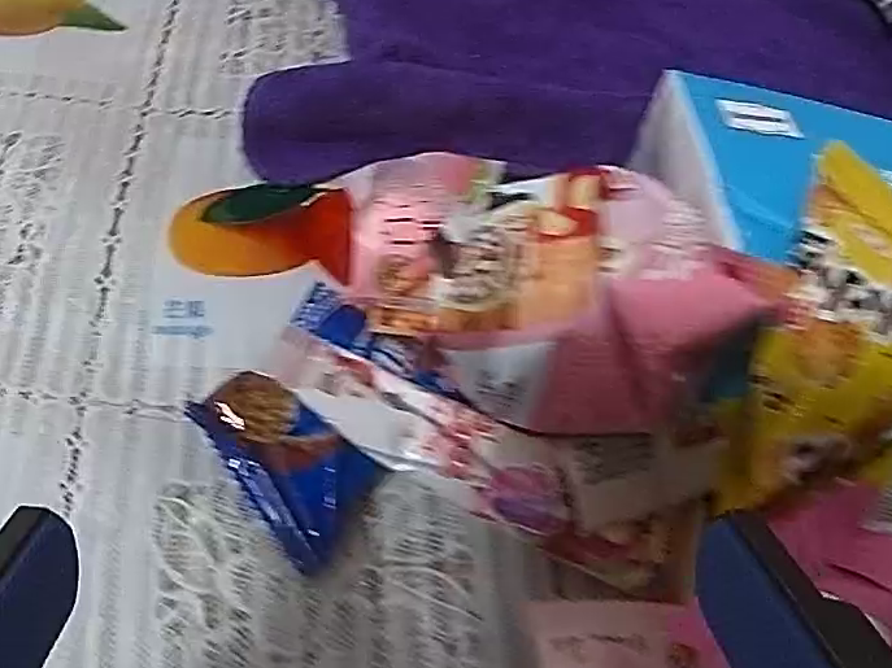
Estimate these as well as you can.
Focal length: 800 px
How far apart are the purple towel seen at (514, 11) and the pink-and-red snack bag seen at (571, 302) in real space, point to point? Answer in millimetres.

227 millimetres

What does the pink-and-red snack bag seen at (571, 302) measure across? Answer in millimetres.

56 millimetres

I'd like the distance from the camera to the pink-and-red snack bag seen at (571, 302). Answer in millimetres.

151 millimetres

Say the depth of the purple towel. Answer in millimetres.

337 millimetres

